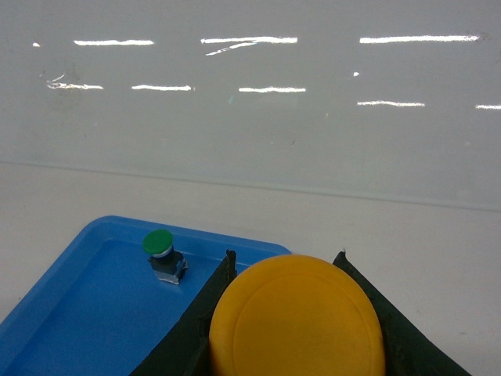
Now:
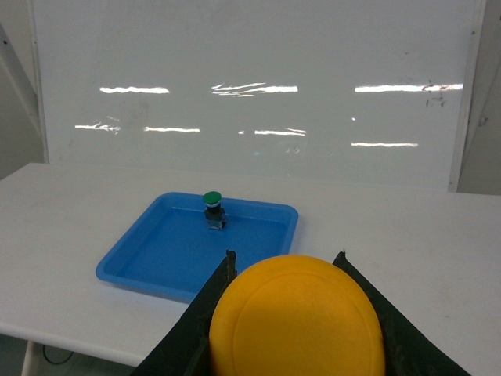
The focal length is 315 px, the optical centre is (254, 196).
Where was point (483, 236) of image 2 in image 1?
out of view
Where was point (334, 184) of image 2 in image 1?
[349, 197]
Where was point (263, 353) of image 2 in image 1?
moved
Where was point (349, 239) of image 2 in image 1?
hidden
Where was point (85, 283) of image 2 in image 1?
out of view
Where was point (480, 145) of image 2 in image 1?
out of view
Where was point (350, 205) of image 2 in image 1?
[375, 238]
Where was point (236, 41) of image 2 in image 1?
out of view
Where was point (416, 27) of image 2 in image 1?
out of view
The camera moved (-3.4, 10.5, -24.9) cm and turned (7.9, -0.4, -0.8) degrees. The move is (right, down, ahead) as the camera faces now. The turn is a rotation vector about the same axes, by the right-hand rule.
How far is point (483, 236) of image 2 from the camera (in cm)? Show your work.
Match in image 1: out of view, so can't triangulate
Estimated depth ≈ 58.5 cm
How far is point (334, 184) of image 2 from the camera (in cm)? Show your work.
Match in image 1: (349, 197)
Lens distortion: small
Corrected for the turn = (349, 197) rotated by (-7.9, 0.4, 0.8) degrees = (352, 242)
Shift in y = 242 - 184 = 58 px
Pixels from centre = 242 - 196 = 46 px
Depth = (focal length × move down - pixels from centre × move ahead) / shift = (315 × 10.5 - 46 × (-24.9)) / 58 = (3307.5 - (-1145.4)) / 58 = 4452.9 / 58 = 76.8 cm
